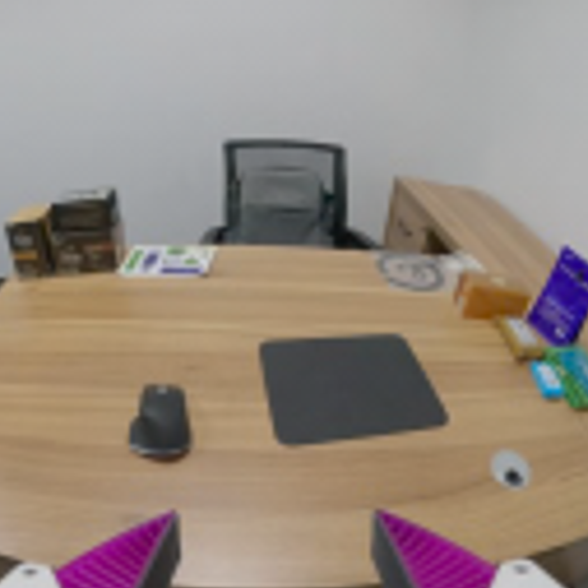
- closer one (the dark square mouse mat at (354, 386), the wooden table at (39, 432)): The wooden table.
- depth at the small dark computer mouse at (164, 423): 45.0 centimetres.
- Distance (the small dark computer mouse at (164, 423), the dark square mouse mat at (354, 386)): 28.0 centimetres.
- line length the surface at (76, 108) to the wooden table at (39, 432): 181.8 centimetres.
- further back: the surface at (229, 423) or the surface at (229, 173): The surface at (229, 173).
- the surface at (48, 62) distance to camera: 148.8 centimetres.
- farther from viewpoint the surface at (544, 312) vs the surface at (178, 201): The surface at (178, 201).
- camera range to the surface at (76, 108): 166.1 centimetres.
